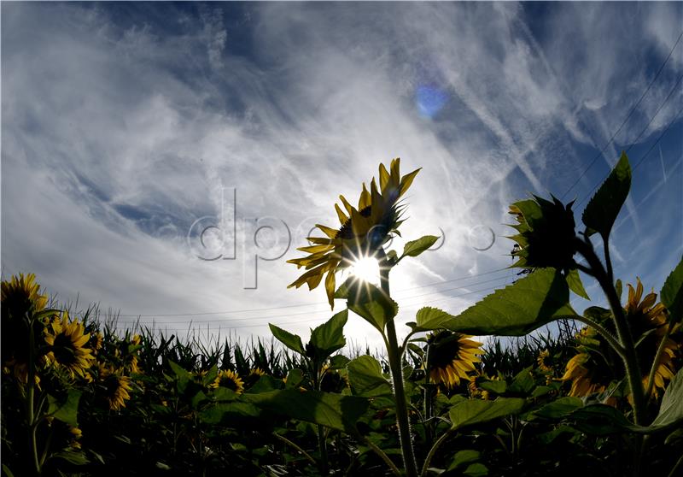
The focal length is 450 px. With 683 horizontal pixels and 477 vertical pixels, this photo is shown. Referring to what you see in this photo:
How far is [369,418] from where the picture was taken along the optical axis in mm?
1298

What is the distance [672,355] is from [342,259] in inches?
38.6

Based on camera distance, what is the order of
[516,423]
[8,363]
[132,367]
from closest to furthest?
[516,423] < [8,363] < [132,367]

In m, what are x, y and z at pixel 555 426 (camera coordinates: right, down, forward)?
(0.81, 0.71, 1.70)

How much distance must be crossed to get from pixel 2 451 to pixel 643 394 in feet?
6.97

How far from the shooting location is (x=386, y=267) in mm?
926

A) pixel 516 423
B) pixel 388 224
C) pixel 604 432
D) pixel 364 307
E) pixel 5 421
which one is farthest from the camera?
pixel 5 421

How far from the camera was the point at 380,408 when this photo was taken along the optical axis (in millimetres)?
1352

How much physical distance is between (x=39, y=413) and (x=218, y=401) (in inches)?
24.2

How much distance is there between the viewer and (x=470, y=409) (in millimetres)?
859

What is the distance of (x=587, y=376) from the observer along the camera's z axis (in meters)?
1.36

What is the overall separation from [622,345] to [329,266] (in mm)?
668

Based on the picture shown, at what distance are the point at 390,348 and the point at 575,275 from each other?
0.41 m

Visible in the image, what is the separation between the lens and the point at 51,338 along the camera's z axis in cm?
219

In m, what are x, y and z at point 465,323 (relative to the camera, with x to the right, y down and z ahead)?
(0.20, 0.14, 0.73)

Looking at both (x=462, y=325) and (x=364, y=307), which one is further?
(x=364, y=307)

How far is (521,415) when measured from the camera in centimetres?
138

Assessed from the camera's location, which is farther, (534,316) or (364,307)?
(364,307)

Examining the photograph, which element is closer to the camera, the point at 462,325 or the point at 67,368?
the point at 462,325

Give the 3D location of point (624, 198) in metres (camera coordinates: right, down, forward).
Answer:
(0.49, -0.07, 0.77)

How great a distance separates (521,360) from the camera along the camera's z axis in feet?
21.1

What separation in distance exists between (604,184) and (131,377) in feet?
10.2

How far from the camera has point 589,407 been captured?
68 centimetres
